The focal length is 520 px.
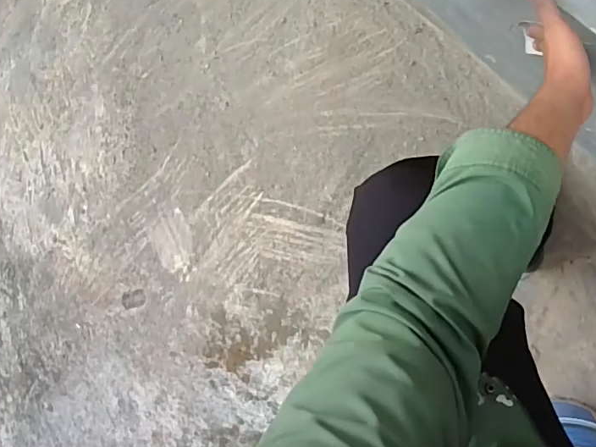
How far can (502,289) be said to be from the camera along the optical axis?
36.0 cm

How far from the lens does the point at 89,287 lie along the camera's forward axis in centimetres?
121.4

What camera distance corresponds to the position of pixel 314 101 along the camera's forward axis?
3.399 feet

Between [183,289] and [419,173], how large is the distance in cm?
77.3

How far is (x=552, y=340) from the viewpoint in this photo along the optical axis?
2.732 feet

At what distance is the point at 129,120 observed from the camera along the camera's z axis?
3.977 feet

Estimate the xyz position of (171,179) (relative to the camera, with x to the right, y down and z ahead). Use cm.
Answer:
(-29.0, -9.0, 114.6)

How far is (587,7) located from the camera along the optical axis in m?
0.426

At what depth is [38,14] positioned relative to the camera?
1.424 m

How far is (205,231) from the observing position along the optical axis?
1.101 metres

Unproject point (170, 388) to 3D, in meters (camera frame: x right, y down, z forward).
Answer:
(-0.305, 0.354, 1.106)

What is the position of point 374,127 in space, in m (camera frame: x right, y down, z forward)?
(0.143, -0.182, 0.980)

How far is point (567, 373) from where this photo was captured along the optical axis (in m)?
0.816

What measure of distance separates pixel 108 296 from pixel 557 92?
1.085 metres
